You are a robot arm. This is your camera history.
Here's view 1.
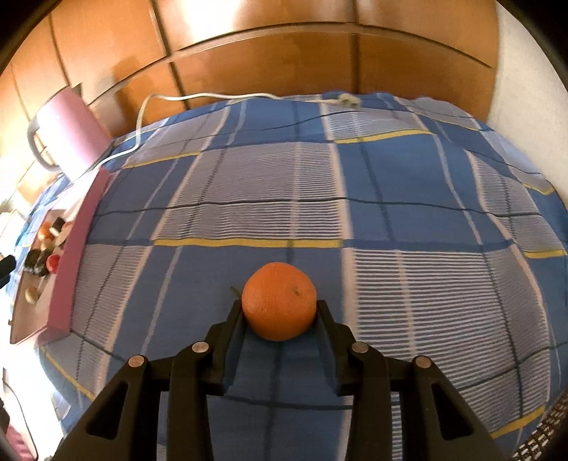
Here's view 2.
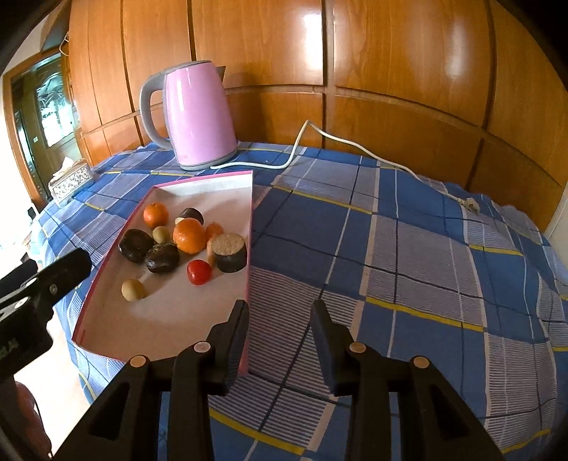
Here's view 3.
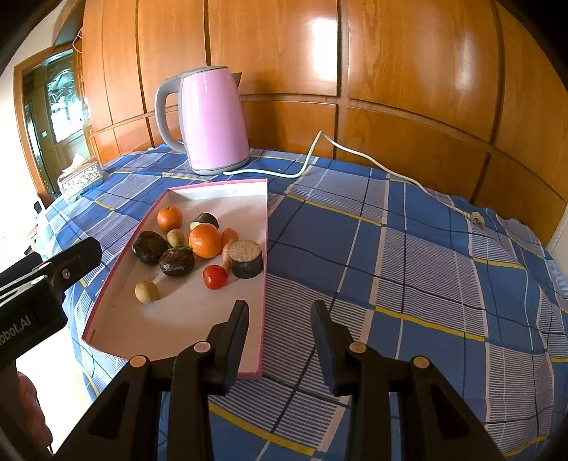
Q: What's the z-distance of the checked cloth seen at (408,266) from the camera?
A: 25.4 cm.
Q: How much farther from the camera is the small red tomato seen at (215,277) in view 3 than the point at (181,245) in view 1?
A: 3.6 cm.
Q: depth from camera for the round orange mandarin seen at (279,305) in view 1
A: 10.1 cm.
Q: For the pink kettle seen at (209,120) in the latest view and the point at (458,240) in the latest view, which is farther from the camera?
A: The pink kettle seen at (209,120) in the latest view.
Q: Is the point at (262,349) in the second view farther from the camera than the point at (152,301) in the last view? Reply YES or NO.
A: NO.
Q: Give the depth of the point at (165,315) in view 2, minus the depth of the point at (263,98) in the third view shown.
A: -28.7 cm.
